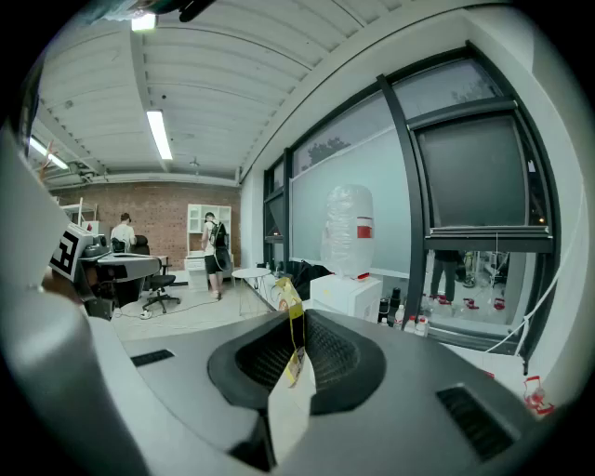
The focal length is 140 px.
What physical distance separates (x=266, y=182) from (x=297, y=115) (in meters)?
1.744

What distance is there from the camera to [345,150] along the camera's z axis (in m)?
1.367

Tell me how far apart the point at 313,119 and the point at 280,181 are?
1371 millimetres

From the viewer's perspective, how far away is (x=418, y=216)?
30.18 inches

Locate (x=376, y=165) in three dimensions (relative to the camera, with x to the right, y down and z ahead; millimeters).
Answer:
(699, -677, 1103)

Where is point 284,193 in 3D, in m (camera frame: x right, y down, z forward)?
(-0.256, -0.754, 2.267)

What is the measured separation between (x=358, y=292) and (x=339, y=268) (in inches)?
5.68

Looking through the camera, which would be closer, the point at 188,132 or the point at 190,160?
the point at 188,132

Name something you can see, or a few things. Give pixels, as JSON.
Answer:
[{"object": "thin yellow packet", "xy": [296, 344]}]

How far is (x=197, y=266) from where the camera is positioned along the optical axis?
2.507 m

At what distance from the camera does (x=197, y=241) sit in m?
3.117

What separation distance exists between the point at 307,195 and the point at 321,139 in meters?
0.815

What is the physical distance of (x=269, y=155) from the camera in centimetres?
252.8

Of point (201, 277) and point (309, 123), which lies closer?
point (309, 123)

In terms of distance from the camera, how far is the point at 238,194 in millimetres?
3823

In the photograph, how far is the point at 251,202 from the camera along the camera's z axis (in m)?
2.989

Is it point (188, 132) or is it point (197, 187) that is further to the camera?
point (197, 187)

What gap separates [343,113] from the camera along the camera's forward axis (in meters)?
1.343
